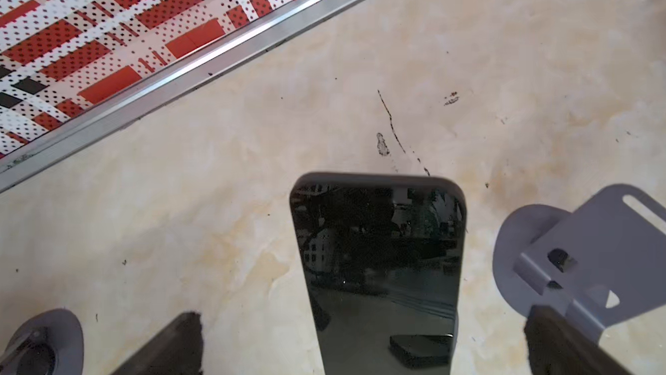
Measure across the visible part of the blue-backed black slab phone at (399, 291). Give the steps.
Physical size: about 6.9 cm
Endpoints: (306, 288), (458, 293)
Size in the image = sqrt((458 - 306)^2 + (293 - 288)^2) = 152 px
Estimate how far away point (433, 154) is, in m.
0.298
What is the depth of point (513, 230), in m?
0.269
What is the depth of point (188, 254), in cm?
30.8
